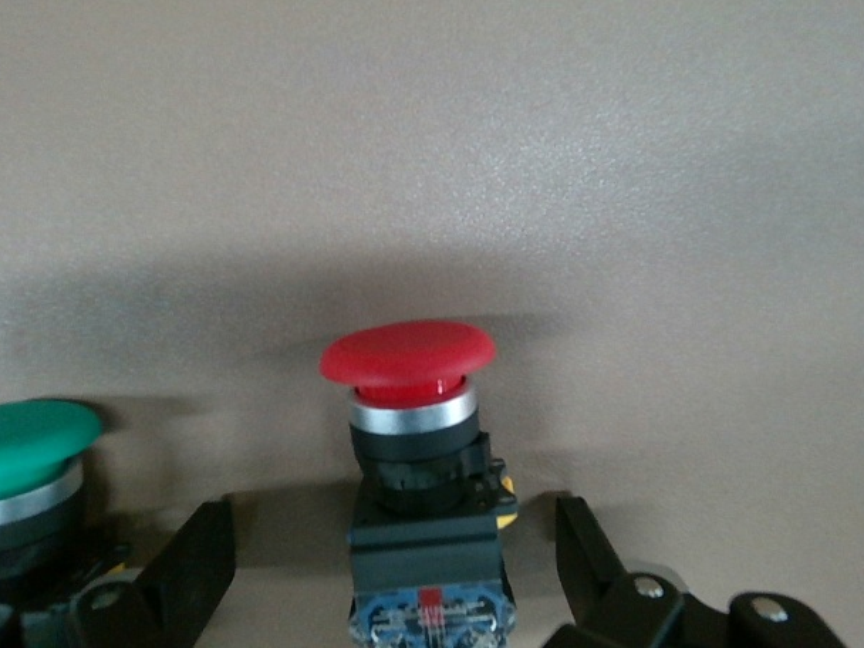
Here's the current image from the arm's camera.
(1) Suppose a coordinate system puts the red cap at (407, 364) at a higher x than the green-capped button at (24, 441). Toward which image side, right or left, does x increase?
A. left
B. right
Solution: B
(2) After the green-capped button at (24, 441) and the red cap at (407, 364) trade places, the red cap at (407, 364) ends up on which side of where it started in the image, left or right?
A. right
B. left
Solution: B
